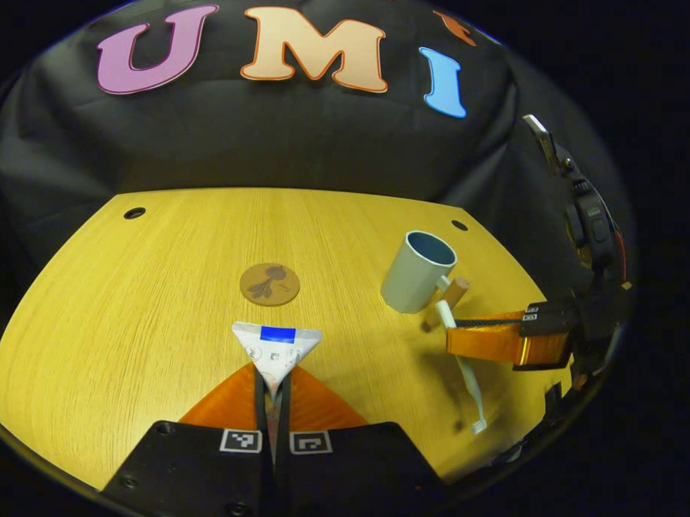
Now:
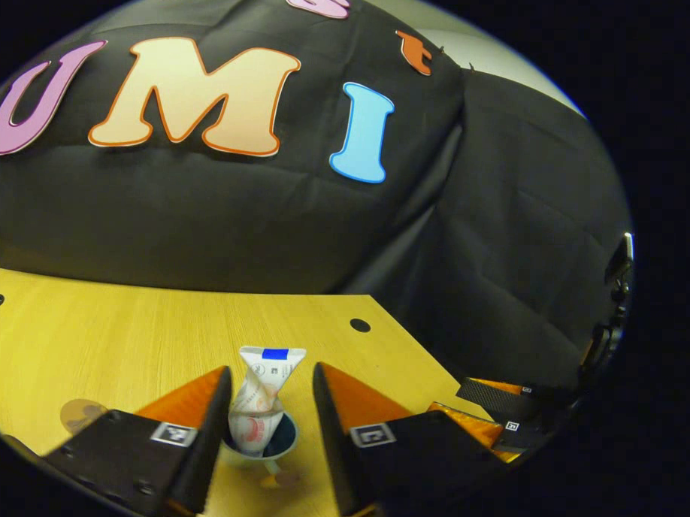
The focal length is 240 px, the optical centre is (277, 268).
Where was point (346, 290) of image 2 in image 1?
[444, 200]
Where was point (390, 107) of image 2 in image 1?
[457, 66]
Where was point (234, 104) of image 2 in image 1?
[349, 57]
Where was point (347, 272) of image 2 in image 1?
[444, 185]
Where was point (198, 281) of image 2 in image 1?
[332, 185]
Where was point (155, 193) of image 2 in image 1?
[301, 114]
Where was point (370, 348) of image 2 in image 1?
[471, 242]
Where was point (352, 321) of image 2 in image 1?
[453, 222]
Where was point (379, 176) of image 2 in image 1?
[462, 113]
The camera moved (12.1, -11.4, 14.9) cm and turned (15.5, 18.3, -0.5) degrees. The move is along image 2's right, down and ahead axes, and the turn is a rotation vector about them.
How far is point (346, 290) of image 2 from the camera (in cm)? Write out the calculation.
In image 1: (444, 200)
Lens distortion: too large to triangulate
Depth ≈ 68.5 cm
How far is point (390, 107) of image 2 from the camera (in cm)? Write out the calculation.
In image 1: (457, 66)
Lens distortion: too large to triangulate
Depth ≈ 40.9 cm
